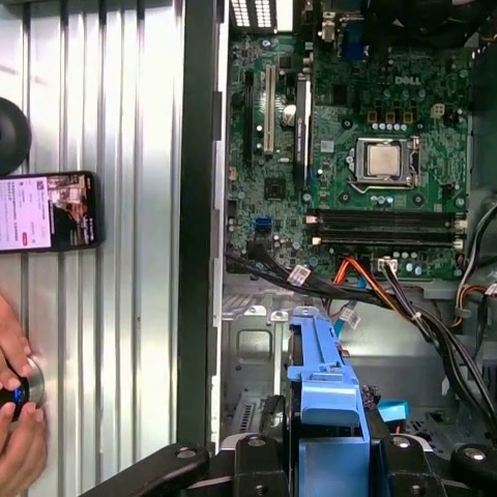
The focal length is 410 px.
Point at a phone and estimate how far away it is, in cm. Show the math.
Position in the image: (34, 212)
Opposite edges: (30, 175), (34, 251)
Apparent size = √((34 − 30)² + (251 − 175)²) = 76 px
Physical size ≈ 7.8 cm
Depth = focal length × physical size / apparent size = 410 × 7.8 / 76 = 42.1 cm
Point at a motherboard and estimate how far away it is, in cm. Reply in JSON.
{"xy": [350, 142], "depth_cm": 41.6}
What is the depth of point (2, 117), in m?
0.42
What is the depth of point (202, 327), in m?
0.26
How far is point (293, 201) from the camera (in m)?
0.41
